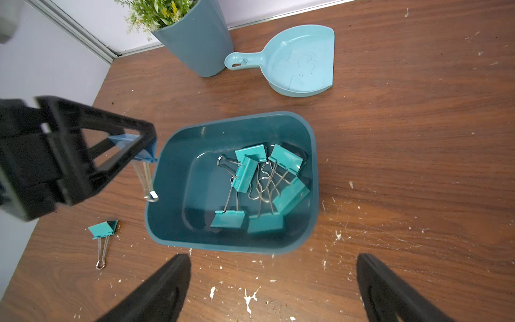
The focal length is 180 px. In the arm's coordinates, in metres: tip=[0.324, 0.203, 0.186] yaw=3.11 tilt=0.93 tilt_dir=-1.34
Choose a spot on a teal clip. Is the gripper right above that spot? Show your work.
Teal clip: pixel (285, 202)
Where the gripper would land: (304, 255)
Offset right in the picture: about -0.019 m
Offset up in the picture: about 0.063 m
Picture right, in the arm's axes = (cos(yaw), sin(yaw)) = (cos(3.11), sin(3.11)) = (-1.000, 0.032)
Picture up, in the arm's axes = (-sin(yaw), cos(yaw)) = (-0.032, -1.000)
Move = offset right * picture right + offset up * picture up = -0.019 * (-1.000, 0.032) + 0.063 * (-0.032, -1.000) = (0.017, -0.064) m
Target = tip + move = (0.324, 0.203) + (0.017, -0.064) = (0.341, 0.139) m
Length of the move = sqrt(0.017^2 + (-0.064)^2) = 0.066 m
Lined up (within 0.02 m)? 0.066 >= 0.02, so no
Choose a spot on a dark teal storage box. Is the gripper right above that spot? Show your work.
Dark teal storage box: pixel (192, 183)
Where the gripper would land: (304, 255)
Offset right in the picture: about -0.191 m
Offset up in the picture: about 0.107 m
Picture right, in the arm's axes = (cos(yaw), sin(yaw)) = (cos(3.11), sin(3.11)) = (-1.000, 0.032)
Picture up, in the arm's axes = (-sin(yaw), cos(yaw)) = (-0.032, -1.000)
Move = offset right * picture right + offset up * picture up = -0.191 * (-1.000, 0.032) + 0.107 * (-0.032, -1.000) = (0.188, -0.113) m
Target = tip + move = (0.324, 0.203) + (0.188, -0.113) = (0.512, 0.090) m
Length of the move = sqrt(0.188^2 + (-0.113)^2) = 0.219 m
Lined up (within 0.02 m)? 0.219 >= 0.02, so no
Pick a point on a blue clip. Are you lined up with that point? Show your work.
Blue clip: pixel (149, 156)
Where the gripper would land: (304, 255)
Offset right in the picture: about -0.139 m
Offset up in the picture: about 0.091 m
Picture right, in the arm's axes = (cos(yaw), sin(yaw)) = (cos(3.11), sin(3.11)) = (-1.000, 0.032)
Picture up, in the arm's axes = (-sin(yaw), cos(yaw)) = (-0.032, -1.000)
Move = offset right * picture right + offset up * picture up = -0.139 * (-1.000, 0.032) + 0.091 * (-0.032, -1.000) = (0.136, -0.095) m
Target = tip + move = (0.324, 0.203) + (0.136, -0.095) = (0.460, 0.108) m
Length of the move = sqrt(0.136^2 + (-0.095)^2) = 0.166 m
Lined up (within 0.02 m)? 0.166 >= 0.02, so no
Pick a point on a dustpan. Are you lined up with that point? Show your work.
Dustpan: pixel (294, 61)
Where the gripper would land: (304, 255)
Offset right in the picture: about 0.010 m, after correcting for the viewing angle (in raw pixels, the point is left of the landing spot)
Offset up in the picture: about 0.317 m
Picture right, in the arm's axes = (cos(yaw), sin(yaw)) = (cos(3.11), sin(3.11)) = (-1.000, 0.032)
Picture up, in the arm's axes = (-sin(yaw), cos(yaw)) = (-0.032, -1.000)
Move = offset right * picture right + offset up * picture up = 0.010 * (-1.000, 0.032) + 0.317 * (-0.032, -1.000) = (-0.020, -0.317) m
Target = tip + move = (0.324, 0.203) + (-0.020, -0.317) = (0.304, -0.114) m
Length of the move = sqrt((-0.020)^2 + (-0.317)^2) = 0.318 m
Lined up (within 0.02 m)? 0.318 >= 0.02, so no
